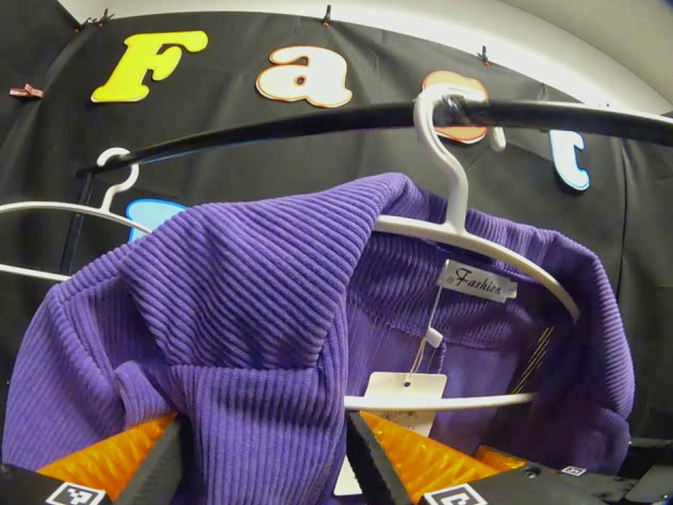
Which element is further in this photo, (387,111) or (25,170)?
(25,170)

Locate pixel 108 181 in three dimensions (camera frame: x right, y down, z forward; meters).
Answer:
(-0.513, -0.192, 0.636)

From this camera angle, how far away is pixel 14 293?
55.9cm

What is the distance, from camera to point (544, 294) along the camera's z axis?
0.176 m

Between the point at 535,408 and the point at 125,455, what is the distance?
221 millimetres

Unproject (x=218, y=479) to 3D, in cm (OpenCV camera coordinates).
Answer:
(-3.9, 9.7, 9.5)

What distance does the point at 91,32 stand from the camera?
70.8cm

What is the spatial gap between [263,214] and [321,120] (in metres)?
0.114

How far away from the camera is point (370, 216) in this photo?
128 millimetres

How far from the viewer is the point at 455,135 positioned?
0.753 metres

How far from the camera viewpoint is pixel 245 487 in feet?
0.315

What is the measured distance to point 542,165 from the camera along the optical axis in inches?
29.84

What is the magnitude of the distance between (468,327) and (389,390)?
0.055 m

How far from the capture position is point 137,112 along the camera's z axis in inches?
26.49

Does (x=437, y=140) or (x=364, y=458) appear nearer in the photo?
(x=364, y=458)

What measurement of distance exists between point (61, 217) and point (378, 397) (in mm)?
854

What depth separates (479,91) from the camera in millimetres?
794

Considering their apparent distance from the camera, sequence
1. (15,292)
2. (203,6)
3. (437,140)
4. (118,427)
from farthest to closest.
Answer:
1. (203,6)
2. (15,292)
3. (437,140)
4. (118,427)

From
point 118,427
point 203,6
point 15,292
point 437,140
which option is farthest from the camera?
point 203,6

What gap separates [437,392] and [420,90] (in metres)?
0.839

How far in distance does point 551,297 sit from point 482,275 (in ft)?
0.204

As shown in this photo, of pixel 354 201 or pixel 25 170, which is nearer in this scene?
pixel 354 201

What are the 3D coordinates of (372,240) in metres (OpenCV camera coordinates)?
(0.016, -0.006, 0.148)
